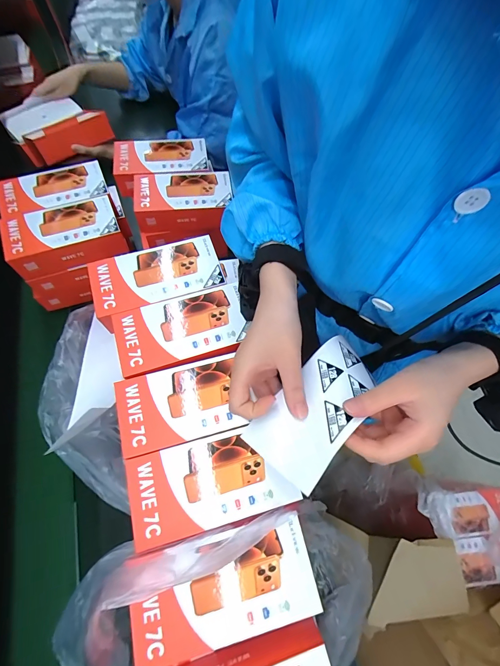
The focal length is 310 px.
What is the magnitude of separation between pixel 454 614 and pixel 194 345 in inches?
33.58

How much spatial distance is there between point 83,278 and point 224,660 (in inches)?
23.62

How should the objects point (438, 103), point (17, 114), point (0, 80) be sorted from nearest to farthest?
point (438, 103) < point (17, 114) < point (0, 80)

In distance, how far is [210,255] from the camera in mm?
462

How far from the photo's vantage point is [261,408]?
0.281 metres

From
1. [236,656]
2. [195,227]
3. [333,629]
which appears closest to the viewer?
[236,656]

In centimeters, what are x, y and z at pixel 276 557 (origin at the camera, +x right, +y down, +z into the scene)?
(2.7, 23.1, 31.8)

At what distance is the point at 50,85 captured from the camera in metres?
0.894

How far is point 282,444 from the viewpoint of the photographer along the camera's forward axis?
0.902 feet

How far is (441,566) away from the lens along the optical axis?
0.698m

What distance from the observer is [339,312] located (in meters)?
0.408

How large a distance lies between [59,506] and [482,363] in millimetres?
808

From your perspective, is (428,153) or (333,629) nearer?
(428,153)

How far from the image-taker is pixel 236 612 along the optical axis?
300 mm

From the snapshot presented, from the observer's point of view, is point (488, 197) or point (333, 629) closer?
point (488, 197)

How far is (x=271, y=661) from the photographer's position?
287 mm

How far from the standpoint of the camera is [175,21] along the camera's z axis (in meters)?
0.613

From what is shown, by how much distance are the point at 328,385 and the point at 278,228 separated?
171mm

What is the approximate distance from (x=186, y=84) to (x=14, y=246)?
1.616ft

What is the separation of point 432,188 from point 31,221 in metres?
0.609

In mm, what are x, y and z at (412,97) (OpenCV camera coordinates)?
(102, -148, 194)

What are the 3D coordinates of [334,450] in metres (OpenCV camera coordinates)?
(0.067, 0.093, 0.243)

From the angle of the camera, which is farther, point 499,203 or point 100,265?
point 100,265
